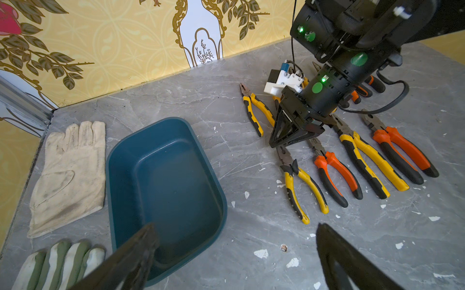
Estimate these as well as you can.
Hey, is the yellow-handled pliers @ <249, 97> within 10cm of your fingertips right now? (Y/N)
N
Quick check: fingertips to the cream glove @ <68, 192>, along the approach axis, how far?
194mm
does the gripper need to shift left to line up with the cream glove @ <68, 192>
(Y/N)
Y
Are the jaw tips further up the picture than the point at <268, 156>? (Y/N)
N
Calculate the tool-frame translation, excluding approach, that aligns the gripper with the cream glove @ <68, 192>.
347mm left, 158mm down
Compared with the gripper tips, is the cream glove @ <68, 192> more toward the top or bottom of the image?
top
